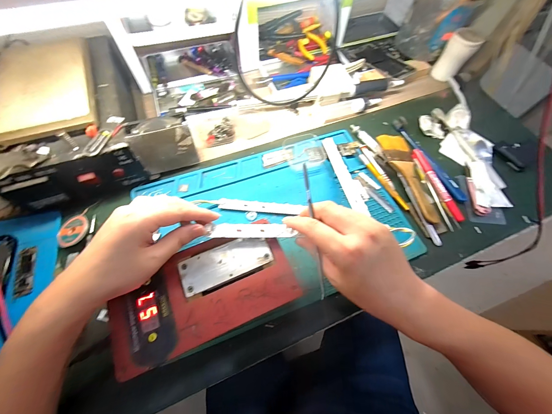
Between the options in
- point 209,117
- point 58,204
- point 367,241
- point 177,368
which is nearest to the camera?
point 367,241

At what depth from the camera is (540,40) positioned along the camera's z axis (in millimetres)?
344

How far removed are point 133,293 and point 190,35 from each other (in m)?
0.437

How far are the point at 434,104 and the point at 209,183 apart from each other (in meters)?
0.461

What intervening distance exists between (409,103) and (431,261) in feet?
1.050

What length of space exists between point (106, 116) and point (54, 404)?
1.043 feet

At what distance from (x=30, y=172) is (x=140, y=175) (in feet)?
0.377

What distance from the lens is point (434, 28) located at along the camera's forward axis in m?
0.460

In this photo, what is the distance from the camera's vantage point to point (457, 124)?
0.435 meters

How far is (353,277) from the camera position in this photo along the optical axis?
212 millimetres

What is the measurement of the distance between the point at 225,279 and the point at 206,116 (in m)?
0.311

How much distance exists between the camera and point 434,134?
0.440 meters

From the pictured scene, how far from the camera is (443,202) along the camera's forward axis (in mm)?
375

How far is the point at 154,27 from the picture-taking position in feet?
1.283

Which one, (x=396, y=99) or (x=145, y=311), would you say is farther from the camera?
(x=396, y=99)

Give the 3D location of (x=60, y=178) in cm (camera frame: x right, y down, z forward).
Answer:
(-27.0, -3.6, 29.9)

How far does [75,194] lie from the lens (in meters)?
0.324

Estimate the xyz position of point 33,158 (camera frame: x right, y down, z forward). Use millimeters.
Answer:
(-278, -56, 273)

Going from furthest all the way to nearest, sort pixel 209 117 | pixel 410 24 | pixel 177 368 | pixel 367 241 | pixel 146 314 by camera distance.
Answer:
pixel 410 24 → pixel 209 117 → pixel 177 368 → pixel 146 314 → pixel 367 241

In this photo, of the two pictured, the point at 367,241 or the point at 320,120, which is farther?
the point at 320,120

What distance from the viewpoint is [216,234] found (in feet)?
0.887

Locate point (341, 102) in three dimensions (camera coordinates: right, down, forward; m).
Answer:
(0.127, -0.204, 0.464)

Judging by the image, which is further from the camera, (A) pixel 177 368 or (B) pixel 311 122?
(B) pixel 311 122
